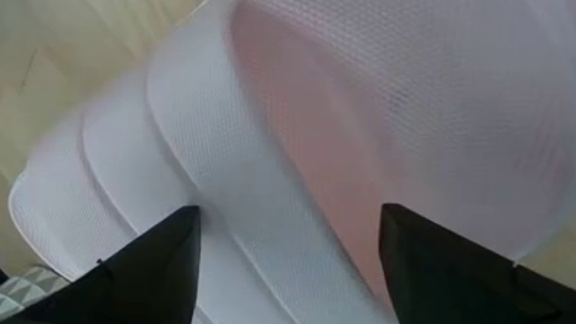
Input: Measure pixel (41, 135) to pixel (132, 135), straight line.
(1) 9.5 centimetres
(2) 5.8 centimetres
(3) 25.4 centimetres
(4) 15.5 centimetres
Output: 4
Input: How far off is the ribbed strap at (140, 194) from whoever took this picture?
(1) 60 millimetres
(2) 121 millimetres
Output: 2
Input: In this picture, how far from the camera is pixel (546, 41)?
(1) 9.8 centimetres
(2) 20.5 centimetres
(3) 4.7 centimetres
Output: 1
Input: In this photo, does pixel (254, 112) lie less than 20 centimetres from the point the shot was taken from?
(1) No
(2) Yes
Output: 2
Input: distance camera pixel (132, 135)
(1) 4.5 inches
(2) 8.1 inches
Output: 1
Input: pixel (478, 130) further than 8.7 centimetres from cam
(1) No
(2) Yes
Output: 2
